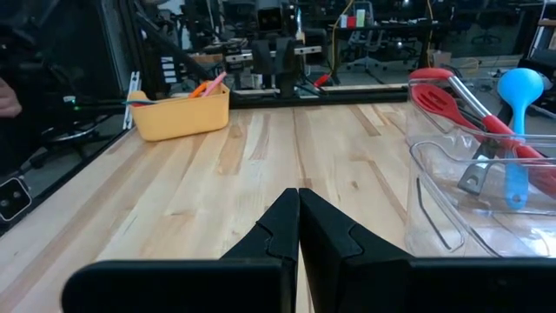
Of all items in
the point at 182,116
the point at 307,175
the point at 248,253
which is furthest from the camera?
the point at 182,116

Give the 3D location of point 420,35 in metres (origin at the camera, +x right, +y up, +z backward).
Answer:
(1.910, 1.621, -3.725)

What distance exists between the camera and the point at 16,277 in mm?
284

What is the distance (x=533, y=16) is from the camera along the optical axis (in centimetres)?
366.5

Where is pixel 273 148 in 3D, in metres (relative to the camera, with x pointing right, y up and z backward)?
(-0.006, 0.016, -0.524)

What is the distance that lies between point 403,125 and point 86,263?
0.582 m

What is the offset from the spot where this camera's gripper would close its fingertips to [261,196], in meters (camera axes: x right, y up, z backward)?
(-0.032, -0.037, -0.281)

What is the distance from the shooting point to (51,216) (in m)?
0.369

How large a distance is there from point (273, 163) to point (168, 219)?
188 mm

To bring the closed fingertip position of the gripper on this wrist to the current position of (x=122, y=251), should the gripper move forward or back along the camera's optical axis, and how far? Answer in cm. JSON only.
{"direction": "forward", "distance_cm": 19.9}

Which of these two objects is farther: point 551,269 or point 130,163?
point 130,163

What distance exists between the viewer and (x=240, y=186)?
41.5cm

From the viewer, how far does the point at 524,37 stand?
148.21 inches

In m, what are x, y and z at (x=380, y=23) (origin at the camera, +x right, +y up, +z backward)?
(1.342, 1.723, -3.605)

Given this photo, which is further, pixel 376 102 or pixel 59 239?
pixel 376 102

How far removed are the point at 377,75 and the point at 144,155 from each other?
3885 millimetres

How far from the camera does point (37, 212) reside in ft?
1.246

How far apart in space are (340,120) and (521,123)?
318mm

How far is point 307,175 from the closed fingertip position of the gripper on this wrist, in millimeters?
327

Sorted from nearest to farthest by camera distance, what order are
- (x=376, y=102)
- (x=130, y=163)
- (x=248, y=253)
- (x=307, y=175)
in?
1. (x=248, y=253)
2. (x=307, y=175)
3. (x=130, y=163)
4. (x=376, y=102)

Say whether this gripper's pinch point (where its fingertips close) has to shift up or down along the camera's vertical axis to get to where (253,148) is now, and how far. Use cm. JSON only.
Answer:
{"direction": "up", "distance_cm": 3.5}

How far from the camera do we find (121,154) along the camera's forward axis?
52.9 centimetres

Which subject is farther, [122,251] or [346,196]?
[346,196]

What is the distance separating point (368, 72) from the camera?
155.19 inches

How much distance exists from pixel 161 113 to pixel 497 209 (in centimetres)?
56.7

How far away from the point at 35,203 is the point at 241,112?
1.481 feet

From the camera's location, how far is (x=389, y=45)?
378.5cm
